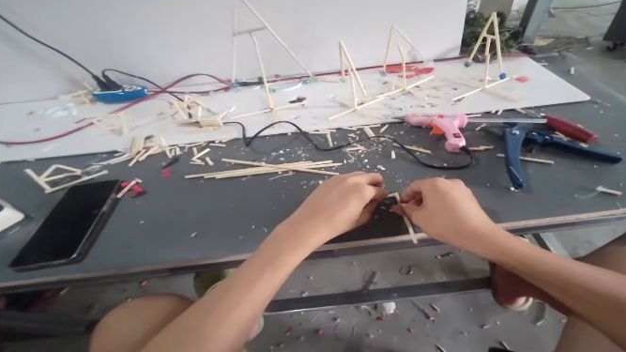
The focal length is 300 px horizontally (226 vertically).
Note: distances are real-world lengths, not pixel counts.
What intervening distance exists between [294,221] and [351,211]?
0.201 ft

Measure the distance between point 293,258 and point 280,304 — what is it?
1.931 ft

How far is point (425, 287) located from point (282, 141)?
62.3cm

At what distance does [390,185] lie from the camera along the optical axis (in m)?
0.411

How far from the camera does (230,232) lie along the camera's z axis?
16.20 inches

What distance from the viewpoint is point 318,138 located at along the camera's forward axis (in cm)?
53.0

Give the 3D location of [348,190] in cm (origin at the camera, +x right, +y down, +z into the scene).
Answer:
(3.9, 2.0, 31.8)

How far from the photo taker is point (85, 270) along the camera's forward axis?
430 mm

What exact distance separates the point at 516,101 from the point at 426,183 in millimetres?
378

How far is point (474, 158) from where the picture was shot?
0.413 metres

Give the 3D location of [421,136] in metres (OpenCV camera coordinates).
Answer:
(0.184, -0.090, 0.481)

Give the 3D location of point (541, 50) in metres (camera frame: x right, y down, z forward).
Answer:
(0.547, -0.402, 0.616)

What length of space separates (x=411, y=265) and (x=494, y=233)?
2.830 feet

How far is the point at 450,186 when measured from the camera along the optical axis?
0.967ft

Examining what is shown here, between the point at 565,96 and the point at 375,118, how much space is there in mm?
366

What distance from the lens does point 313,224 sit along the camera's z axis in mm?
313

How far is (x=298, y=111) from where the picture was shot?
0.600 meters

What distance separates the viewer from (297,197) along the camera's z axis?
433 mm

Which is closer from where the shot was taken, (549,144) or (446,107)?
(549,144)
